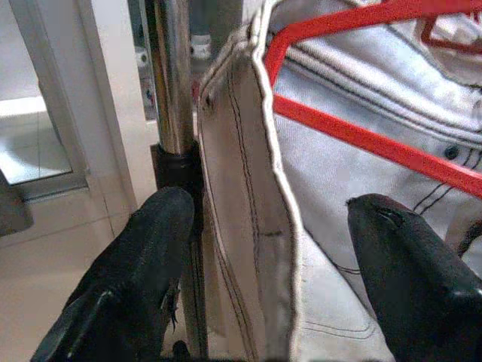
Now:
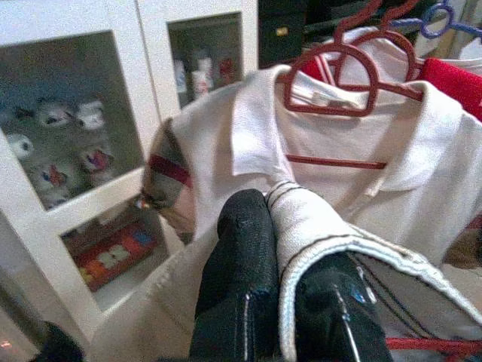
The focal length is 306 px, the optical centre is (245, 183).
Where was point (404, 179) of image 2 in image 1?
out of view
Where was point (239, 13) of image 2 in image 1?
out of view
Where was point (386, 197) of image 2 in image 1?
out of view
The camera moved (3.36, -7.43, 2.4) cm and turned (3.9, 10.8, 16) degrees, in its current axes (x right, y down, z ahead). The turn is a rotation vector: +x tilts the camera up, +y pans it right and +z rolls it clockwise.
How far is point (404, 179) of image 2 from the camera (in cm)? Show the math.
Same point in image 1: out of view, so can't triangulate
Estimated depth ≈ 23.0 cm
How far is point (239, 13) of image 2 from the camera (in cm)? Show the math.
Same point in image 1: out of view, so can't triangulate
Estimated depth ≈ 77.0 cm
